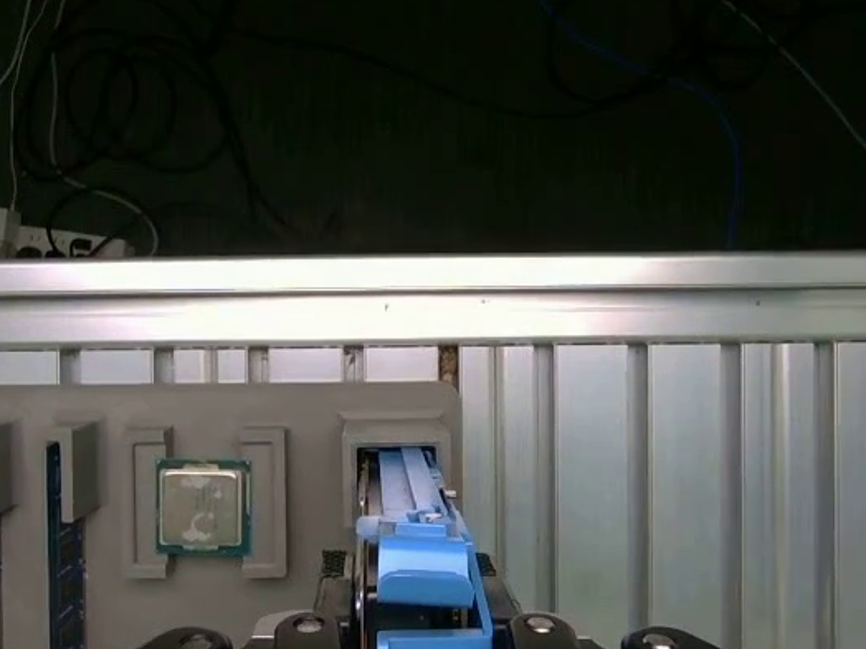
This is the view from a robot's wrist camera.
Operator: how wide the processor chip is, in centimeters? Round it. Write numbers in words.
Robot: Four centimetres.
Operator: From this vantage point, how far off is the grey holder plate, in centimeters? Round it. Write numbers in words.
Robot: Twenty-seven centimetres.
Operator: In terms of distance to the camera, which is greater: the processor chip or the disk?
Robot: The processor chip.
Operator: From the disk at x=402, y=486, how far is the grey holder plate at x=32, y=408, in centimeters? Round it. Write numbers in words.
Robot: Seventeen centimetres.
